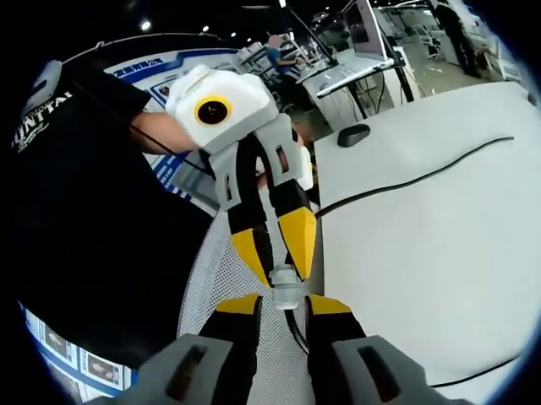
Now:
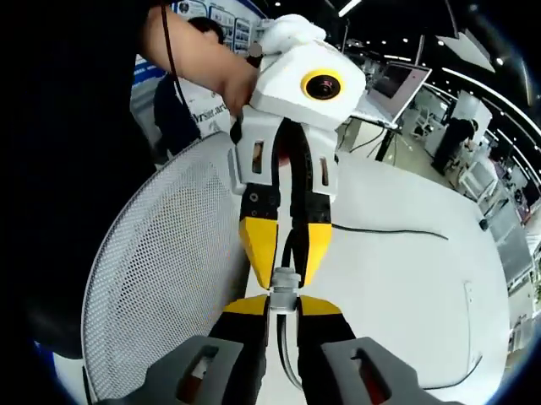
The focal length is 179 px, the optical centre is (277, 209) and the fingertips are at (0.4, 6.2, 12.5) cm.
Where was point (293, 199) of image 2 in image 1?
[271, 199]
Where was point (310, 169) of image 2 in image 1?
[269, 165]
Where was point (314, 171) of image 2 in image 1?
[272, 166]
